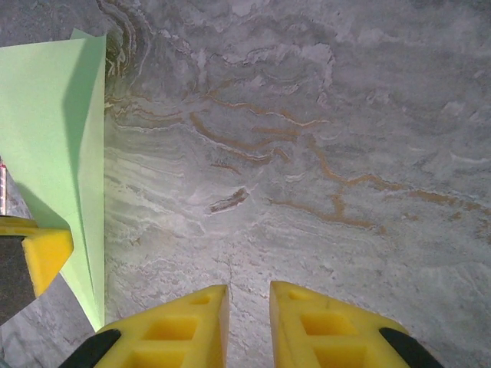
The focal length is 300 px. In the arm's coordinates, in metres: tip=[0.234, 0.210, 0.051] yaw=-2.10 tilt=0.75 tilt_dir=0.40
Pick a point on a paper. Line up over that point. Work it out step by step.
Paper: at (51, 80)
Going straight down, the gripper lands at: (303, 267)
Error right in the image: about -0.168 m
Error up in the image: about 0.105 m
Image right, in the arm's axes = (cos(yaw), sin(yaw)) = (cos(-2.10), sin(-2.10)) = (-0.505, -0.863)
Image up, in the arm's axes = (-sin(yaw), cos(yaw)) = (0.863, -0.505)
Move = error right * image right + error up * image up = -0.168 * (-0.505, -0.863) + 0.105 * (0.863, -0.505) = (0.175, 0.092) m
Target = tip + move = (0.234, 0.210) + (0.175, 0.092) = (0.409, 0.302) m
Distance to move = sqrt(0.175^2 + 0.092^2) = 0.198 m
Already lined up (within 0.02 m)? 0.198 >= 0.02, so no
